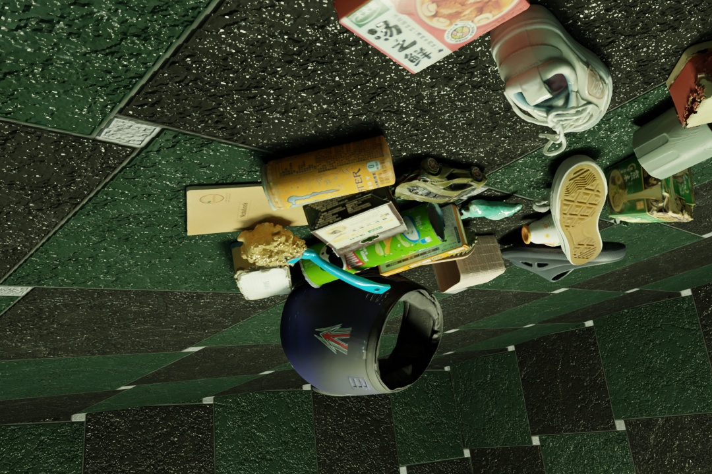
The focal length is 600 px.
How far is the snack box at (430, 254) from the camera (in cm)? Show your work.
Edge pixels: (378, 267), (467, 235)
Actual size parallel to the image plane ≈ 15.4 cm
Size in the image = sqrt((467 - 378)^2 + (267 - 235)^2) = 95 px
Depth = focal length * actual size / size in the image = 600 * 15.4 / 95 = 97.3 cm
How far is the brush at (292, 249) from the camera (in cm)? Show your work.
Edge pixels: (241, 251), (390, 286)
Actual size parallel to the image plane ≈ 22.9 cm
Size in the image = sqrt((390 - 241)^2 + (286 - 251)^2) = 153 px
Depth = focal length * actual size / size in the image = 600 * 22.9 / 153 = 89.8 cm
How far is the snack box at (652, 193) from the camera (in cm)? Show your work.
Edge pixels: (608, 188), (694, 188)
Actual size parallel to the image plane ≈ 13.6 cm
Size in the image = 694 - 608 = 86 px
Depth = focal length * actual size / size in the image = 600 * 13.6 / 86 = 94.9 cm
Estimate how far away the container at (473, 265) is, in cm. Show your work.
Edge pixels: (434, 274), (501, 252)
Actual size parallel to the image plane ≈ 13.6 cm
Size in the image = sqrt((501 - 434)^2 + (274 - 252)^2) = 71 px
Depth = focal length * actual size / size in the image = 600 * 13.6 / 71 = 114.9 cm
